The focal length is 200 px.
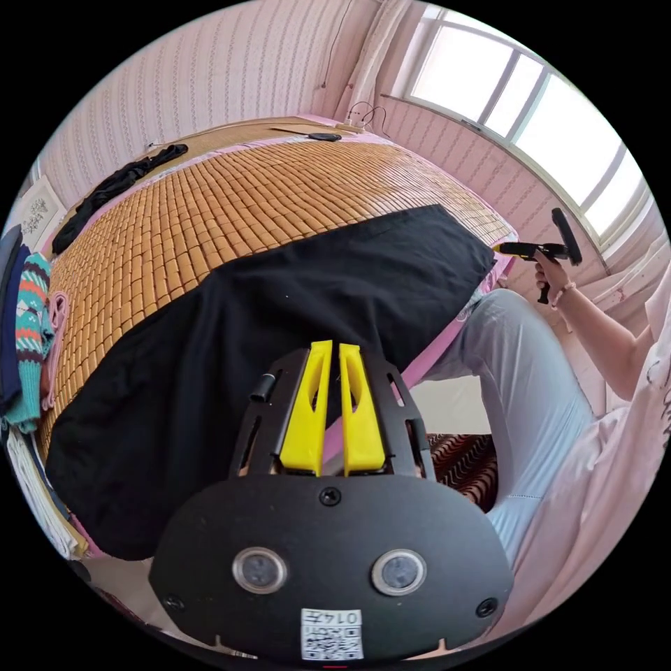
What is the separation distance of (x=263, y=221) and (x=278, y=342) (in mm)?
301

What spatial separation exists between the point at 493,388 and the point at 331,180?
68.4 centimetres

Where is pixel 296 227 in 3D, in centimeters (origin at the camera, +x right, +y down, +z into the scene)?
(-8.4, -23.7, 36.2)

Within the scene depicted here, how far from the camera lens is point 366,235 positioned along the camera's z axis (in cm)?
36.0

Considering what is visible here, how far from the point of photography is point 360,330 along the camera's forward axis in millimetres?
261

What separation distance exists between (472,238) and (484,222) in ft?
1.030

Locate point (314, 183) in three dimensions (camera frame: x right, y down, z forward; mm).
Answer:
(-67, -457, 455)

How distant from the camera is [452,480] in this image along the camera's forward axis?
0.302 metres

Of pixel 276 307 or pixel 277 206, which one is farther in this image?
pixel 277 206

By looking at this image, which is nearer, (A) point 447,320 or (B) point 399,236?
(A) point 447,320

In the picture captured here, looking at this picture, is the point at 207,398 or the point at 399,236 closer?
the point at 207,398

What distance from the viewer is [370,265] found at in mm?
324

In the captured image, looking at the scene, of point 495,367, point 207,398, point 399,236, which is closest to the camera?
point 207,398

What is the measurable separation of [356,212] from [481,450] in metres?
0.623

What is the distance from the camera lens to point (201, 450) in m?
0.167

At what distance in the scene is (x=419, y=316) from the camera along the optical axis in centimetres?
30.0

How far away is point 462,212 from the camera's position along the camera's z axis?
58.2 cm

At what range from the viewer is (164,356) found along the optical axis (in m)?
0.193

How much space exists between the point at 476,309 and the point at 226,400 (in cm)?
51.0

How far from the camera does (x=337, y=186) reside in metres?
0.467

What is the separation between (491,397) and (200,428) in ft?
1.581

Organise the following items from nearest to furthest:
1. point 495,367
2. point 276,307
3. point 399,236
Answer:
point 276,307, point 495,367, point 399,236

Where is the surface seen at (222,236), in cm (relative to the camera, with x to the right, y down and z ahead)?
(-23.2, -21.4, 32.4)
